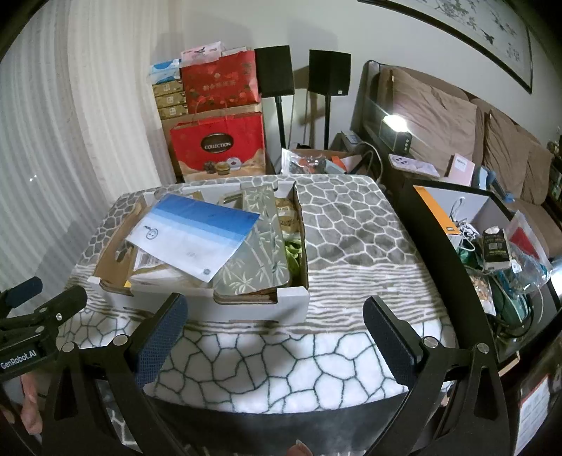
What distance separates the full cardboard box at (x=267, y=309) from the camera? It's roughly 18.0cm from the lens.
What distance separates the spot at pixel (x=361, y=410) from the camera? It's roughly 13.5cm from the lens.
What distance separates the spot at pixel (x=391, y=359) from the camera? It's roughly 7.0cm from the lens.
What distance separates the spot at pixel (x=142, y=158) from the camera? It's roughly 54.5cm from the lens.
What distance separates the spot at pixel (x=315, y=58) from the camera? It's roughly 69.6cm from the lens.
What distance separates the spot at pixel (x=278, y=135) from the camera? It's roughly 105.2cm from the lens.
